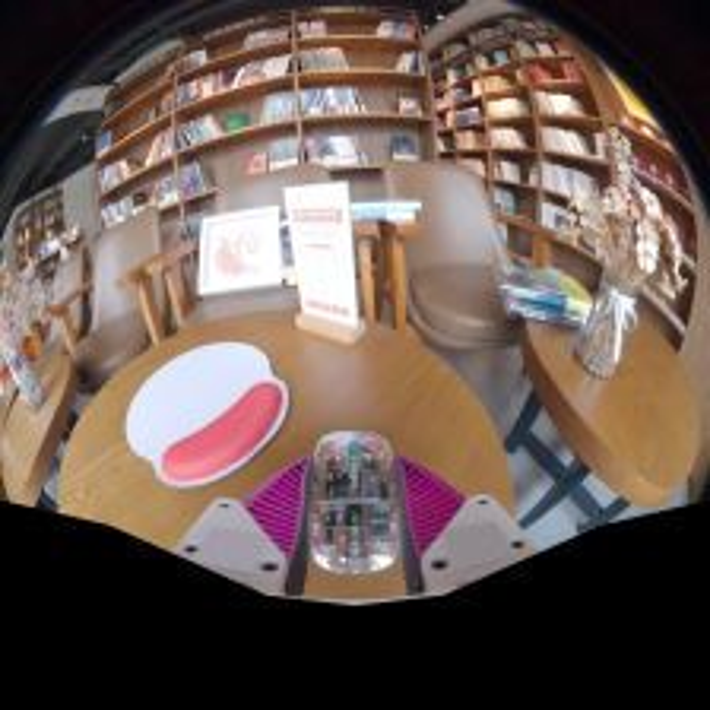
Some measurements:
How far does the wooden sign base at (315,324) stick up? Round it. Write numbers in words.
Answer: Two centimetres.
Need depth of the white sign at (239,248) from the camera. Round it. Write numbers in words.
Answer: Eighty-five centimetres.
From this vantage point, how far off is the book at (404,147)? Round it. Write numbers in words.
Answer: One hundred fifty-three centimetres.
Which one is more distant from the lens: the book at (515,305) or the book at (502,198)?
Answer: The book at (502,198).
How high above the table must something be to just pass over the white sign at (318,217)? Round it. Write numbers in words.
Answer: Twenty-one centimetres.
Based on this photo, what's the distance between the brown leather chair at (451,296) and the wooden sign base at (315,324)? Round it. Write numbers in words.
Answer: Forty-seven centimetres.
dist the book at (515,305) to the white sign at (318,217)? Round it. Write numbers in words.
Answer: Thirty-six centimetres.
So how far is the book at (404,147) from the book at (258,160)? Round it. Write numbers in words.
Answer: One hundred six centimetres.
